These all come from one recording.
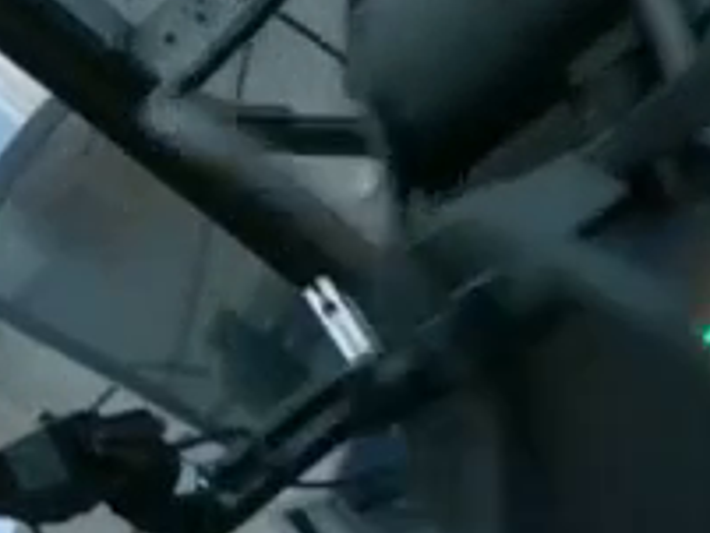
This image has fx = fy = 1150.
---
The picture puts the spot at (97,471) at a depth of 870 millimeters.
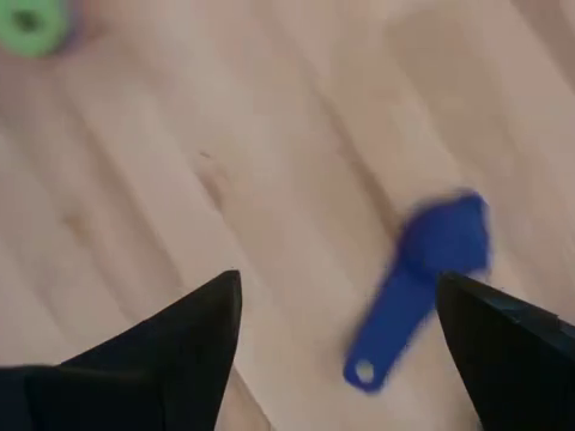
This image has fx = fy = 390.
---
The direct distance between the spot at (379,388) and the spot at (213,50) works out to 232 millimeters.
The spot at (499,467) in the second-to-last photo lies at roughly 190 millimeters from the camera.
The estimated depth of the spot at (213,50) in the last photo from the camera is 241 millimeters.
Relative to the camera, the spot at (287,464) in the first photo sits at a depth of 885 millimeters.
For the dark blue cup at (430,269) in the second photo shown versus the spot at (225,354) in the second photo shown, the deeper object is the dark blue cup at (430,269) in the second photo shown.
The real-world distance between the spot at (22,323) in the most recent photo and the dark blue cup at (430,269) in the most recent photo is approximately 270 millimeters.
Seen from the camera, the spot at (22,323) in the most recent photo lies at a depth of 269 millimeters.
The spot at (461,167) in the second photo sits 229 millimeters from the camera.
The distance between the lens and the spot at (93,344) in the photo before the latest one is 1671 millimeters.
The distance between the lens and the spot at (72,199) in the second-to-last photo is 1725 millimeters.
